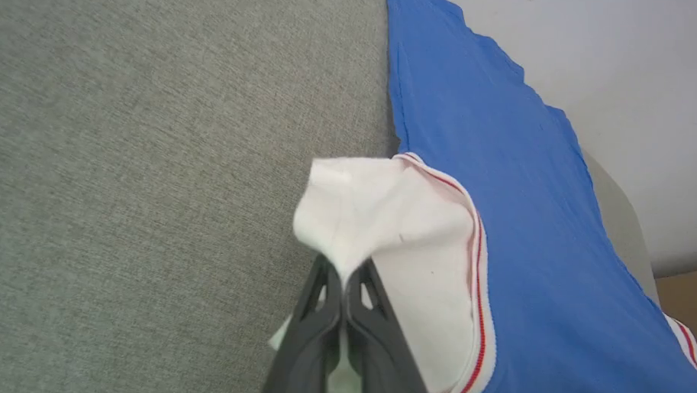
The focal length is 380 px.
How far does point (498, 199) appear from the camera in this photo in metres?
0.28

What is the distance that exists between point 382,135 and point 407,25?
0.400 feet

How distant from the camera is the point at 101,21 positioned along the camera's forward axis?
17.9 centimetres

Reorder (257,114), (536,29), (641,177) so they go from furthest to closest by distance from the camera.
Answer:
1. (641,177)
2. (536,29)
3. (257,114)

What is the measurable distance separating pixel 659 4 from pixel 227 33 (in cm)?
61.1

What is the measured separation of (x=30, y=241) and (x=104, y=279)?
3.0 centimetres

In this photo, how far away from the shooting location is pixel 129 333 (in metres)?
0.16

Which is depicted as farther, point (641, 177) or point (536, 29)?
point (641, 177)

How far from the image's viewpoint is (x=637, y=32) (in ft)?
1.80

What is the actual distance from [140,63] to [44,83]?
0.133 ft

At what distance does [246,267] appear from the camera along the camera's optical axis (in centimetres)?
18.8

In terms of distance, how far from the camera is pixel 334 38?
264 millimetres

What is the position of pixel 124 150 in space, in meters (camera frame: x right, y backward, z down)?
(-0.101, -0.170, -0.021)

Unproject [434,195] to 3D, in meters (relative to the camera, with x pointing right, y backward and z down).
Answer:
(0.038, -0.168, 0.000)

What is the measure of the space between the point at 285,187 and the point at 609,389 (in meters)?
0.27

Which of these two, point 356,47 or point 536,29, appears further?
point 536,29

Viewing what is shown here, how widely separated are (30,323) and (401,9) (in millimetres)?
326

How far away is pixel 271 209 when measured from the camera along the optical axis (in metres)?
0.20

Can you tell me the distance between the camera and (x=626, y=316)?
0.31 meters

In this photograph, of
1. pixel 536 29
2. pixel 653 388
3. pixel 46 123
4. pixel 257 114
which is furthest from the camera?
pixel 536 29

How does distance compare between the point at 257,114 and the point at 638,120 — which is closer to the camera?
the point at 257,114

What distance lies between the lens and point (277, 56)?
0.23m

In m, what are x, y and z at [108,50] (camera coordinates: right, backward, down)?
(-0.112, -0.177, -0.068)
